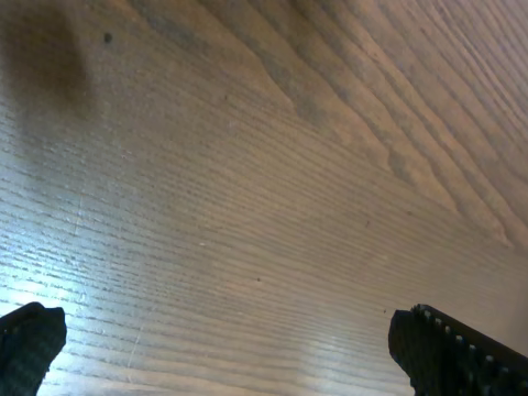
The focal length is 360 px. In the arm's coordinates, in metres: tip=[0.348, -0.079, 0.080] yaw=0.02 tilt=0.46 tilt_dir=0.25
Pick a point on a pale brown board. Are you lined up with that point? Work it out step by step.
Pale brown board: at (234, 175)
Where the gripper would land: (146, 209)
Offset right in the picture ≈ 0.046 m
Offset up in the picture ≈ 0.012 m
Picture right, in the arm's axes = (cos(yaw), sin(yaw)) = (cos(0.02), sin(0.02)) = (1.000, 0.020)
Picture up, in the arm's axes = (-sin(yaw), cos(yaw)) = (-0.020, 1.000)
Move = offset right × picture right + offset up × picture up = 0.046 × (1.000, 0.020) + 0.012 × (-0.020, 1.000) = (0.046, 0.013) m
Goal = tip + move = (0.348, -0.079) + (0.046, 0.013) = (0.394, -0.066) m
Length of the move = √(0.046² + 0.013²) = 0.048 m
Lined up (within 0.02 m)? 0.048 ≥ 0.02, so no
